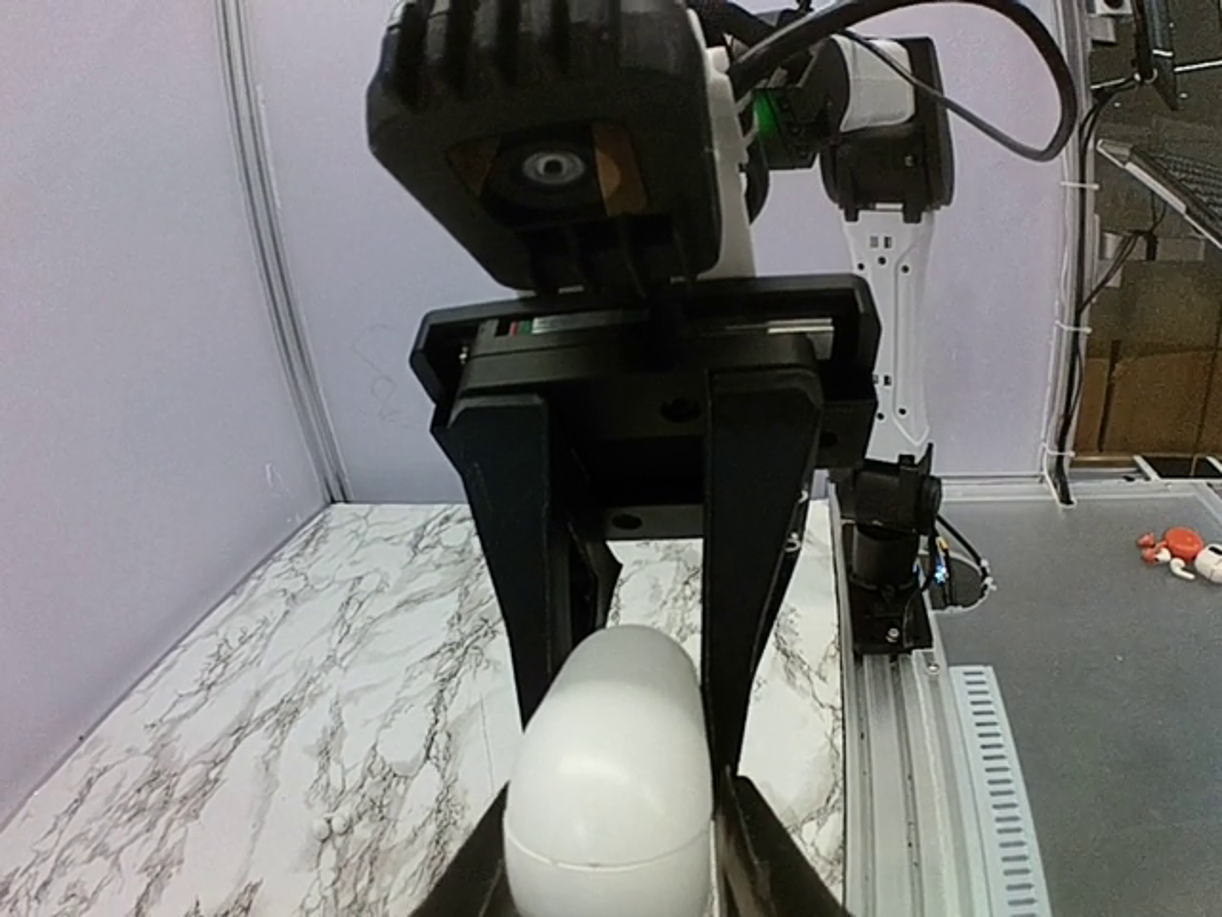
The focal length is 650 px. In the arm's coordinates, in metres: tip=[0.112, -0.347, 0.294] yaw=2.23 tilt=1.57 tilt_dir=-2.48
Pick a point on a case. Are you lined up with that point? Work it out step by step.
Case: pixel (608, 767)
Spot straight below the gripper: (629, 806)
Offset right in the image ≈ 0.001 m
Offset up in the image ≈ -0.011 m, ignoring height (the point only appears above the landing spot because of the viewpoint)
Image right, in the arm's axes = (cos(yaw), sin(yaw)) = (cos(2.23), sin(2.23)) = (-0.612, 0.790)
Image up, in the arm's axes = (-sin(yaw), cos(yaw)) = (-0.790, -0.612)
Move = offset right * image right + offset up * image up = 0.001 * (-0.612, 0.790) + (-0.011) * (-0.790, -0.612) = (0.008, 0.008) m
New position = tip + move = (0.112, -0.347) + (0.008, 0.008) = (0.120, -0.339) m
Length of the move = sqrt(0.008^2 + 0.008^2) = 0.011 m
Lined up (within 0.02 m)? 0.011 < 0.02, so yes
